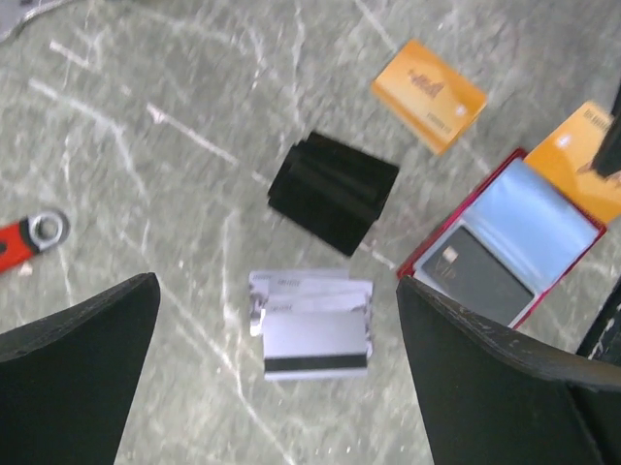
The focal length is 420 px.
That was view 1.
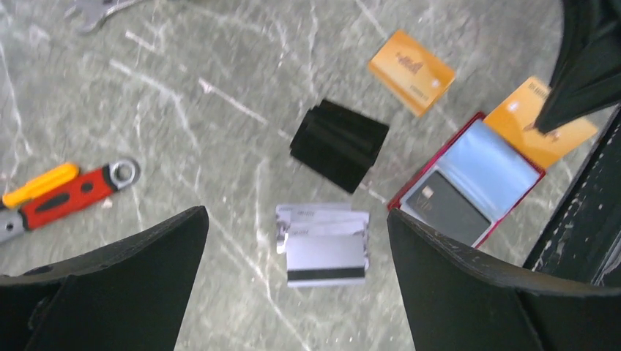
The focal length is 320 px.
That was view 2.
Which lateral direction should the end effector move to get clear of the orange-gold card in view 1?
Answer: Left
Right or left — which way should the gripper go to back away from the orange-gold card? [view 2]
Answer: Left
